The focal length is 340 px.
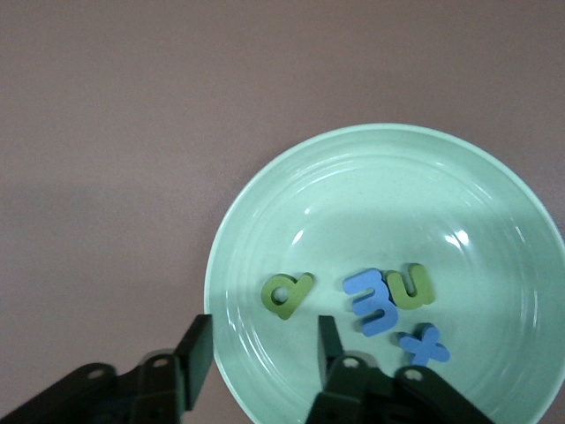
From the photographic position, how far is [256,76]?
224 mm

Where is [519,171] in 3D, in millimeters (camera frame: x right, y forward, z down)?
(141, 204, -26)

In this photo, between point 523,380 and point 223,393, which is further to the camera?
point 223,393

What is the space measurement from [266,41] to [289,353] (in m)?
0.202

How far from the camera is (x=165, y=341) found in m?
0.233

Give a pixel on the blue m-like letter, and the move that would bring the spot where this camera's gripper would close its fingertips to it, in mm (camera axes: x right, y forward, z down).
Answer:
(369, 303), offset (61, 40, -10)

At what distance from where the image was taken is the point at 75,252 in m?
0.242

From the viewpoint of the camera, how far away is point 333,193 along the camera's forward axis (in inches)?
8.30

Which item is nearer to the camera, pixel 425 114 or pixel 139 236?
pixel 425 114

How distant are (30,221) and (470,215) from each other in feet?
0.976

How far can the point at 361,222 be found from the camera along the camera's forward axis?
21.1 cm

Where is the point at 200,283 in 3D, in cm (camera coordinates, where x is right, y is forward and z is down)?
(-5.7, 23.0, 4.5)

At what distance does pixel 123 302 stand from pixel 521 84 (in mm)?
292

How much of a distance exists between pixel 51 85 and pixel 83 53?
0.033 meters

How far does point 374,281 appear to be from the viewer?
8.02 inches

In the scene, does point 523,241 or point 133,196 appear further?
point 133,196

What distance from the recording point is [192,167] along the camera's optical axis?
230mm

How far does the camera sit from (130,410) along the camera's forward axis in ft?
0.342
